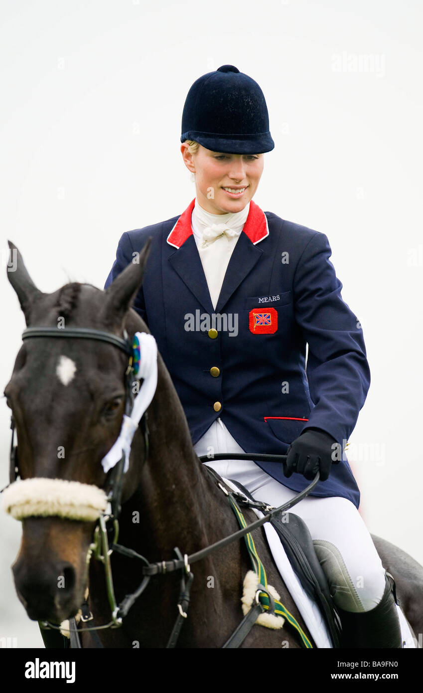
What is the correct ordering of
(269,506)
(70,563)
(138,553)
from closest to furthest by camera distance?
(70,563) → (138,553) → (269,506)

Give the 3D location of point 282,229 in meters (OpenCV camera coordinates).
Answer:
(0.38, -0.62, 7.79)

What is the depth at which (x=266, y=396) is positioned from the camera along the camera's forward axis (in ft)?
24.3

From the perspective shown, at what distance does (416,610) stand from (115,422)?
175 inches

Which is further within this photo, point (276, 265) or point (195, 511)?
point (276, 265)

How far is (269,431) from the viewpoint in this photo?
7340 mm

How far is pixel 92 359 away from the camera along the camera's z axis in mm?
4449

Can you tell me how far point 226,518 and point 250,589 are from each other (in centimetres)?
38

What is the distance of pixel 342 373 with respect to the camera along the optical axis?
6.88 meters

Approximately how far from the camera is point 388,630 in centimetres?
683

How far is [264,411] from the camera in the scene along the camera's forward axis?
7363 mm

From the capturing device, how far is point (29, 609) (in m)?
4.18

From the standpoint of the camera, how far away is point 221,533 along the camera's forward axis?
233 inches

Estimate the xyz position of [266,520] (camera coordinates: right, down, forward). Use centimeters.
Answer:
(22, 69, 582)

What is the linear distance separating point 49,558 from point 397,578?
4.74 meters

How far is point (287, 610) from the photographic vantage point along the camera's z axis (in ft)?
19.9

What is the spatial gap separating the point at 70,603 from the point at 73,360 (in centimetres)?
71

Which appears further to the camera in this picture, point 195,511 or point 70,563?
point 195,511

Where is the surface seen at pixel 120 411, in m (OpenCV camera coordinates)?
(-0.28, 0.20, 4.53)

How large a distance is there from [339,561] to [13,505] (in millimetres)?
2745

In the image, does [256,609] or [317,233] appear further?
[317,233]

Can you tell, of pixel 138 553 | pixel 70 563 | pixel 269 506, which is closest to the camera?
pixel 70 563

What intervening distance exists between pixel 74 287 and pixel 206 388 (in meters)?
2.48
